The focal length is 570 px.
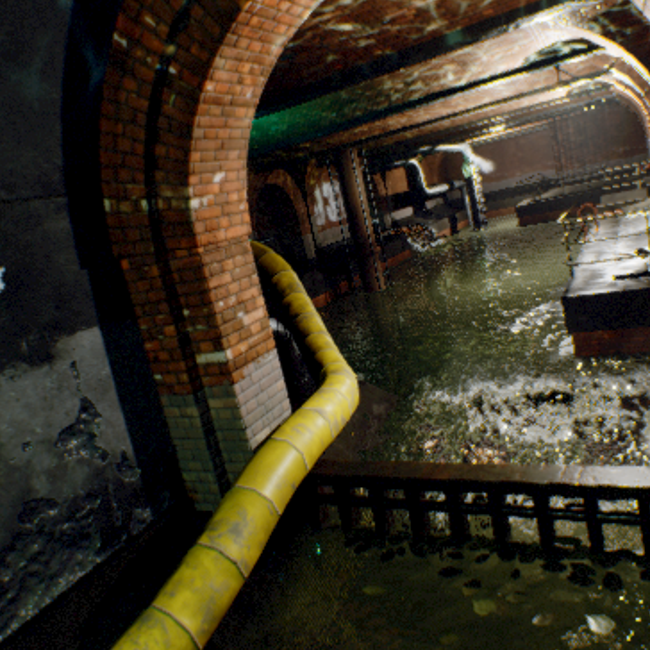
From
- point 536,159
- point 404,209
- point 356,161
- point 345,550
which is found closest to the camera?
point 345,550

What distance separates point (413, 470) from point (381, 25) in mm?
5736

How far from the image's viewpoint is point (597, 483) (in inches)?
141

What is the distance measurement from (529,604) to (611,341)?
306 inches

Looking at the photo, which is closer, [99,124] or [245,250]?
[99,124]

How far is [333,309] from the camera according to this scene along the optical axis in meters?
23.1

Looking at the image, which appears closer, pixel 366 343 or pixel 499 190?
pixel 366 343

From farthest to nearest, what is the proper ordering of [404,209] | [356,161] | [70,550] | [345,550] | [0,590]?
[404,209] > [356,161] > [345,550] > [70,550] > [0,590]

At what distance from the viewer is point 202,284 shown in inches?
168

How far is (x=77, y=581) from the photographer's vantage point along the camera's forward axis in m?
3.88

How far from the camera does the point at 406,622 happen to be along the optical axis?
12.6ft

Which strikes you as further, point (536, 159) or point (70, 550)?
point (536, 159)

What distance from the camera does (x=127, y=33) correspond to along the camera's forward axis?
3.70 m

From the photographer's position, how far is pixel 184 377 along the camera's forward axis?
4.40 m

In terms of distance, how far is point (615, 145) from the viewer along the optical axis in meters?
32.8

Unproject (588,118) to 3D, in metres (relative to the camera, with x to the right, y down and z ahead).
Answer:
(15.34, -12.05, 32.97)

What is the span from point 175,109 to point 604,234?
15.3m

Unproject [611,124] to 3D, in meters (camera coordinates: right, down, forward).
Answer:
(16.46, -11.58, 32.52)

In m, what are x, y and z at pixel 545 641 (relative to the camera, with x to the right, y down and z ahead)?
(1.30, 1.86, 3.45)

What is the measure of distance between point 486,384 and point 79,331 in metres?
19.7

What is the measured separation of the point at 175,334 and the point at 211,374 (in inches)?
16.6

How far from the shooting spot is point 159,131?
3982 mm

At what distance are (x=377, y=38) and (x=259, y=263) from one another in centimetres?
345
